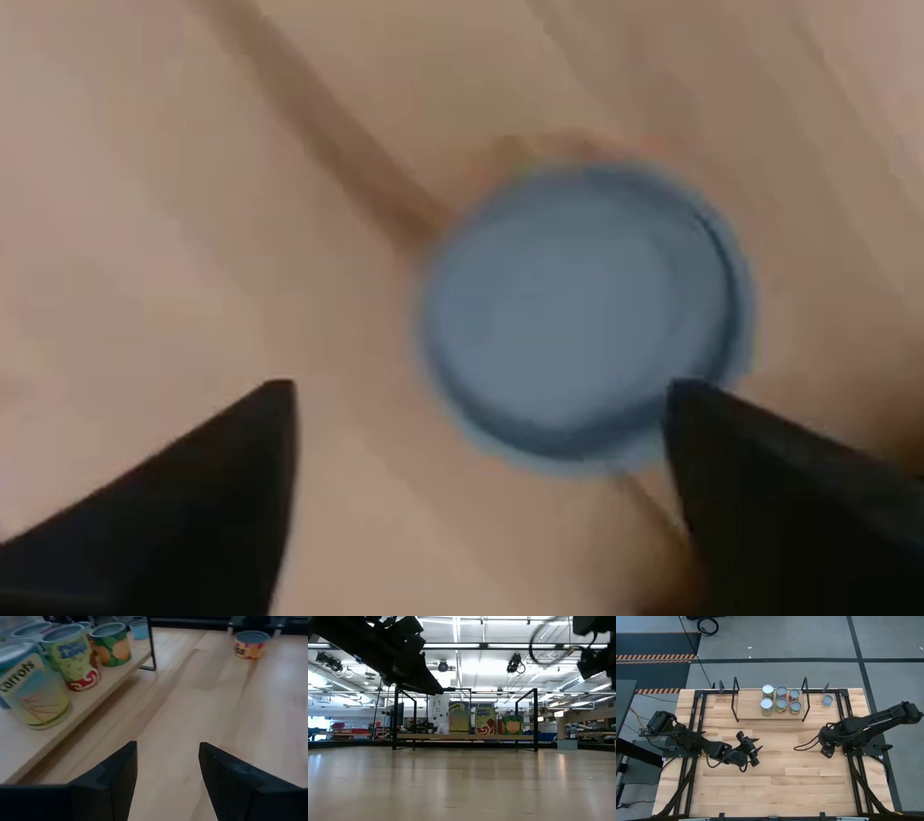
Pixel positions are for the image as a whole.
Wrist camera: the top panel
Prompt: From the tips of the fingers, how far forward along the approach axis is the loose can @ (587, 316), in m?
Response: 0.052 m

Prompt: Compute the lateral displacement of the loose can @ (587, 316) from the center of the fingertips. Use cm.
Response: 2.3 cm to the right

